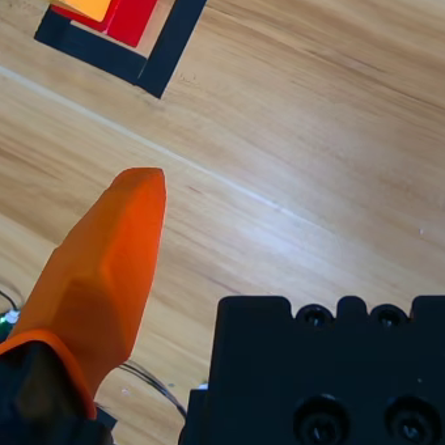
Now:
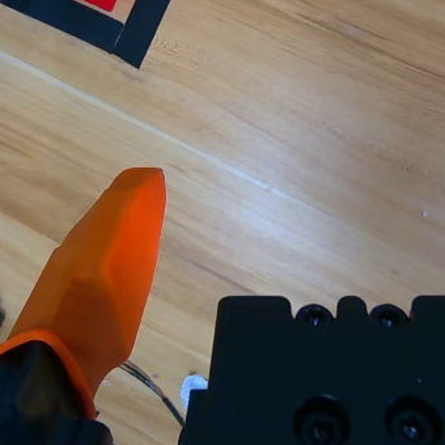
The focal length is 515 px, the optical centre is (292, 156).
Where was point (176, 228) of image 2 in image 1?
[191, 245]
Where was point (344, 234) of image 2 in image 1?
[348, 251]
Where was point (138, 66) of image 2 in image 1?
[159, 96]
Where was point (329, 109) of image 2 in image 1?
[333, 135]
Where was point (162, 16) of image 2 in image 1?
[182, 51]
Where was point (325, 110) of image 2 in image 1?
[329, 136]
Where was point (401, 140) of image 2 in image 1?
[399, 163]
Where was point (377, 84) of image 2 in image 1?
[377, 112]
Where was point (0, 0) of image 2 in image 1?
[36, 37]
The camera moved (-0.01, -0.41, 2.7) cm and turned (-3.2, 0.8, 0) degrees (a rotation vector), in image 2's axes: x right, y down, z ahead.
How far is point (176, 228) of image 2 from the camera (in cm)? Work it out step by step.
In image 1: (191, 245)
Lens distortion: small
Corrected for the turn = (191, 245) rotated by (3.2, -0.8, 0) degrees = (184, 216)
Shift in y = 216 - 228 = -12 px
Pixels from centre = 216 - 156 = 60 px
Depth = (focal length * move down - pixels from centre * move ahead) / shift = (515 * (-0.41) - 60 * 2.7) / (-12) = (-211.15 - 162) / (-12) = -373.15 / (-12) = 31.1 cm
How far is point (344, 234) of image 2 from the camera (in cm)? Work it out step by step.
In image 1: (348, 251)
Lens distortion: small
Corrected for the turn = (348, 251) rotated by (3.2, -0.8, 0) degrees = (340, 221)
Shift in y = 221 - 234 = -13 px
Pixels from centre = 221 - 156 = 65 px
Depth = (focal length * move down - pixels from centre * move ahead) / shift = (515 * (-0.41) - 65 * 2.7) / (-13) = (-211.15 - 175.5) / (-13) = -386.65 / (-13) = 29.7 cm
